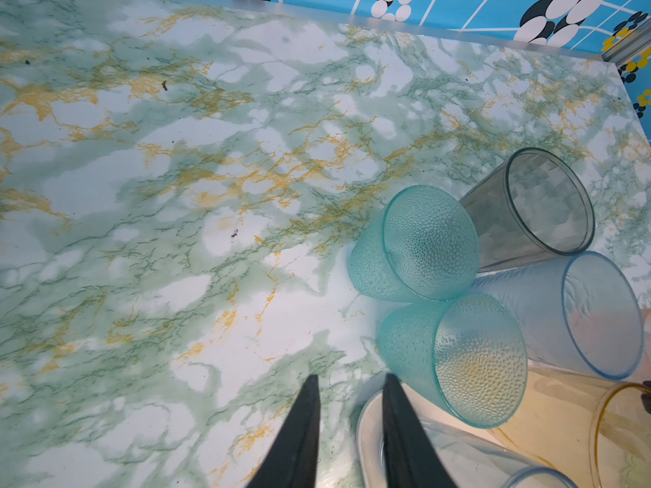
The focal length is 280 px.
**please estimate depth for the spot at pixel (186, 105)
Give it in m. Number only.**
0.289

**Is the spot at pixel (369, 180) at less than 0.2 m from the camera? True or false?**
false

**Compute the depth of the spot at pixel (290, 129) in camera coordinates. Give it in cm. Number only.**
31.0

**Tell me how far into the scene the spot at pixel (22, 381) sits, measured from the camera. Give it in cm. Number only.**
22.3

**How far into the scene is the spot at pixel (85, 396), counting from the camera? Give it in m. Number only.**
0.229

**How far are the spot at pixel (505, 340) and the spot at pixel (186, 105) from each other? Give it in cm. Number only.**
34.4

